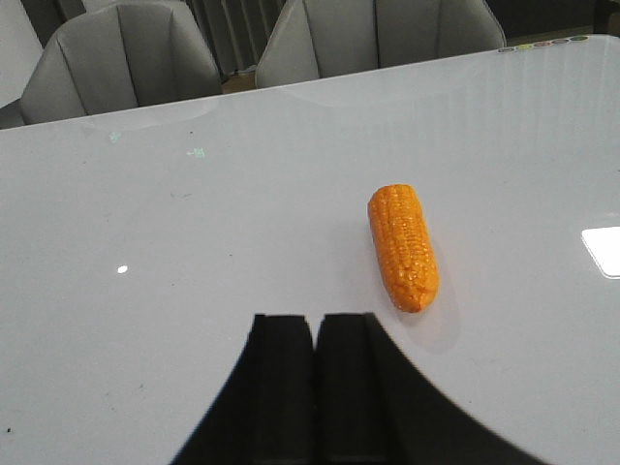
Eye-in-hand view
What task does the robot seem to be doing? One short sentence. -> It looks like the gripper is approaching the orange corn-like object, probably to pick it up.
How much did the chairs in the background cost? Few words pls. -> Can't tell from a photo.
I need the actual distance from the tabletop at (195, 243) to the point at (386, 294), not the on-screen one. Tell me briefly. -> Close to 20.4 cm.
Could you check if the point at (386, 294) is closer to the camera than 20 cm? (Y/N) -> N
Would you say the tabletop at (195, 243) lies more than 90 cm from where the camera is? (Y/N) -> N
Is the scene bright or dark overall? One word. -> Bright
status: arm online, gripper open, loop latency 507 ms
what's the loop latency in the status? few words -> 507 ms
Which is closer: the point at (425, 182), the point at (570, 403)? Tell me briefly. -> The point at (570, 403), it seems.
